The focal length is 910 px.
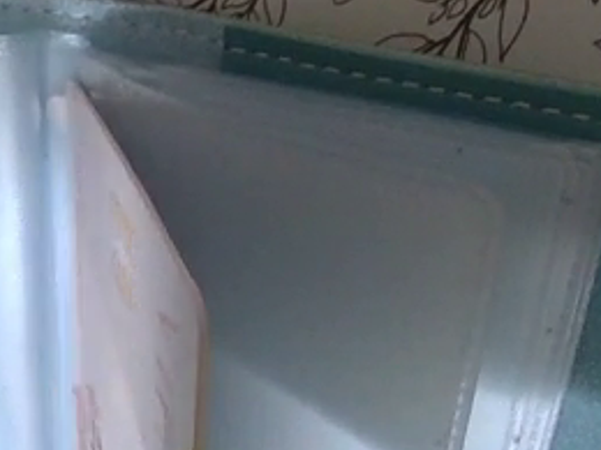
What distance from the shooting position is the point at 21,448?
0.150 m

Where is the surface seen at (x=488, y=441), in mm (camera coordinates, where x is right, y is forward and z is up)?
(25, 130, -29)

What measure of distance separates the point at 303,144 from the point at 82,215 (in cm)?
3.2

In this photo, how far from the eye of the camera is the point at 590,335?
11.9 cm

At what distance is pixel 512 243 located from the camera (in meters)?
0.115

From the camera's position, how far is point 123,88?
114 millimetres

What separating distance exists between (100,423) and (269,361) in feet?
0.085

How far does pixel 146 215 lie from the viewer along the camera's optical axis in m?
0.101

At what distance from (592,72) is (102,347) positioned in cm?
7.0

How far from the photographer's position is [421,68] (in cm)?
10.7

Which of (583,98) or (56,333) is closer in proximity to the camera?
(583,98)

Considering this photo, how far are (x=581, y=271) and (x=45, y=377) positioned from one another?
80mm

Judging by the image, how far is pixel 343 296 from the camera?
4.83 inches

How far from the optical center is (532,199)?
11.1cm

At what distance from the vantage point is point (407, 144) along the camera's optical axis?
4.36 inches

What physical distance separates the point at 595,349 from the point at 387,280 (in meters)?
0.027

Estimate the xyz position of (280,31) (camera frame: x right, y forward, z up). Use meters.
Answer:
(-0.003, 0.110, 0.024)

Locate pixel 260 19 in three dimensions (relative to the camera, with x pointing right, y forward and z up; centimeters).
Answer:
(-0.5, 11.1, 2.6)

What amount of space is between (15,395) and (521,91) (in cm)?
9.0
